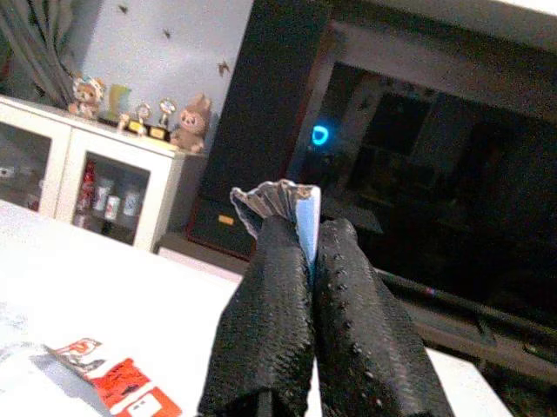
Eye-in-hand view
Q1. how far is it the small silvery blue scrap at (284, 200) to the point at (346, 277)
A1. 3.5 centimetres

Q2. Which one is deeper in the image, the point at (128, 302) or the small silvery blue scrap at (284, 200)?
A2. the point at (128, 302)

Q3. The point at (6, 381) vs the point at (346, 277): how much deeper into the scene is the first?
A3. 26.5 centimetres

Q4. depth of the point at (148, 191)
A4. 113.2 centimetres

Q5. Find the distance between the point at (157, 229) and the camera.
A5. 117.1 centimetres

